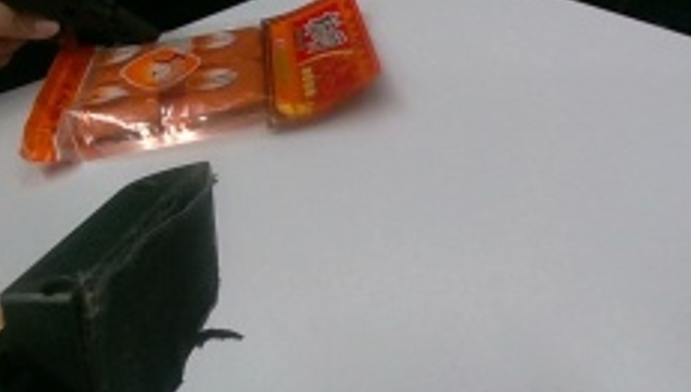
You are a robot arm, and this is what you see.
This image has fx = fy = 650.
What is the depth value of the point at (381, 94), in cm? No need to be exact.

Approx. 49 cm.

What is the depth value of the point at (489, 46), in cm? No need to be exact.

Approx. 52 cm.

What is the depth value of the point at (518, 7), in cm? No need to be exact.

Approx. 57 cm.

What is the depth value of the point at (189, 34), in cm? No need to be exact.

Approx. 61 cm.

What is the depth value of the point at (318, 360), in cm? No need to be exact.

Approx. 31 cm.

What is the depth value of the point at (357, 25), in cm? No need to be exact.

Approx. 56 cm.

